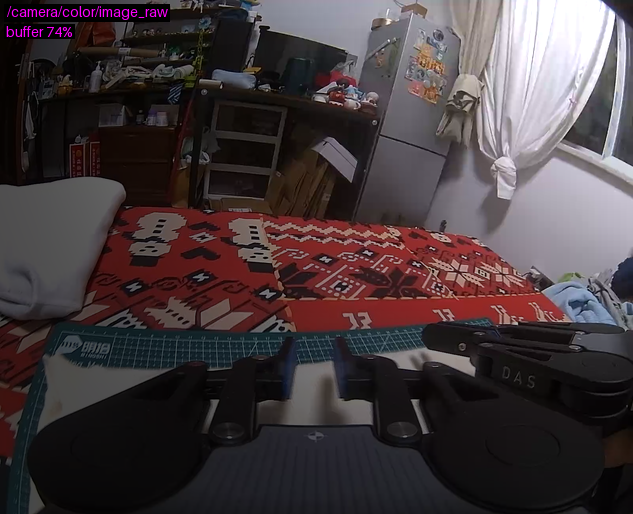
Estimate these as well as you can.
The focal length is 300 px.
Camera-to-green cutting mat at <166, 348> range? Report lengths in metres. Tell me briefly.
Estimated at 0.190 m.
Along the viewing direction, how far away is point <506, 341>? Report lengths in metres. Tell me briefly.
0.133 m from the camera.
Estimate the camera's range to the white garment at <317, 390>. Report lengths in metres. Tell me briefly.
Looks like 0.177 m.
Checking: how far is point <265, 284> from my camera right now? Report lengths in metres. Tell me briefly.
About 0.294 m.
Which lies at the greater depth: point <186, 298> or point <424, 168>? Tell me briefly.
I'd go with point <424, 168>.
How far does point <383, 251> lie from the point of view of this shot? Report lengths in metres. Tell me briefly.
The camera is 0.425 m from point <383, 251>.
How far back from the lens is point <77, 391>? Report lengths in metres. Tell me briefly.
Somewhere near 0.117 m.
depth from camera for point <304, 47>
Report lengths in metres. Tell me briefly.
Roughly 1.507 m.
